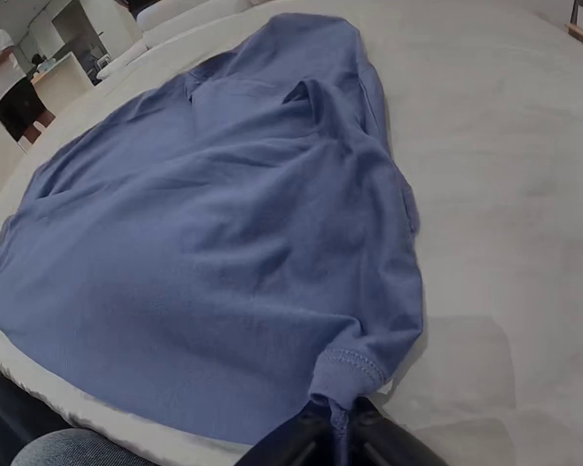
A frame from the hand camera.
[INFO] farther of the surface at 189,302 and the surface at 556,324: the surface at 189,302
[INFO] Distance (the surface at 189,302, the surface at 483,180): 18 centimetres
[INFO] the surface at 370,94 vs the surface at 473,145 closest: the surface at 473,145
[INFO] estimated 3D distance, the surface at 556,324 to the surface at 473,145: 12 centimetres
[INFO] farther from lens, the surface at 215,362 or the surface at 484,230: the surface at 215,362
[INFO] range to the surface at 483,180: 13 centimetres
